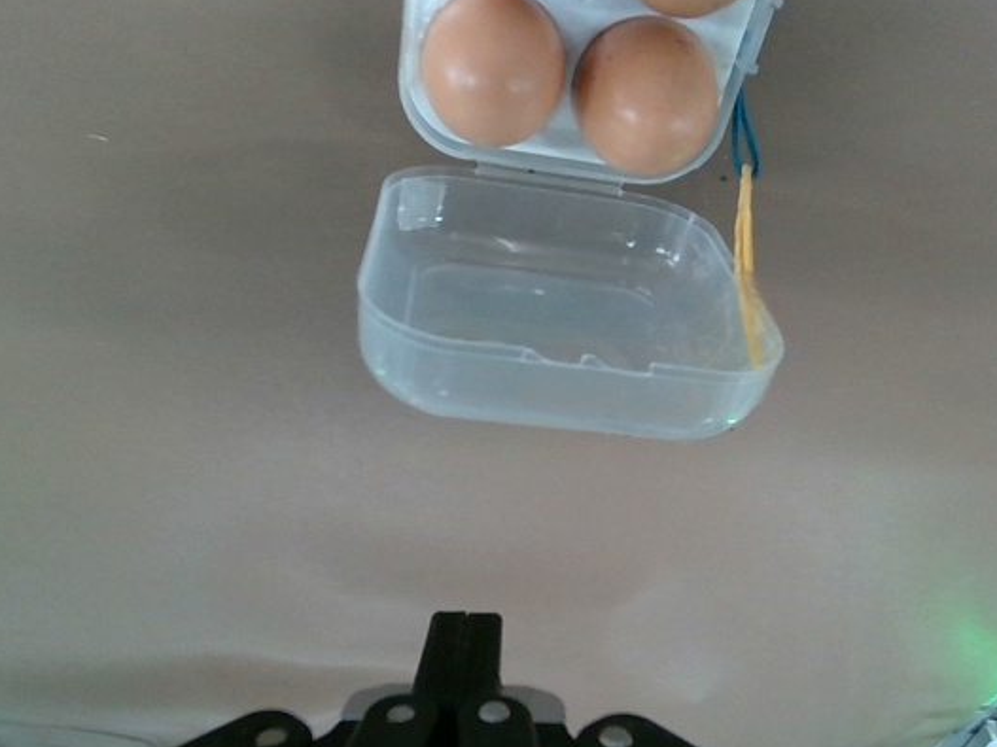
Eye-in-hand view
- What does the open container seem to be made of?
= Clear plastic
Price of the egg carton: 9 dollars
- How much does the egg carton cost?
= The egg carton costs 9 dollars.
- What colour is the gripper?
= The gripper is mostly black.
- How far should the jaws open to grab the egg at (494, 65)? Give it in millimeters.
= 42
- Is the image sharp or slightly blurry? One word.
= Blurry
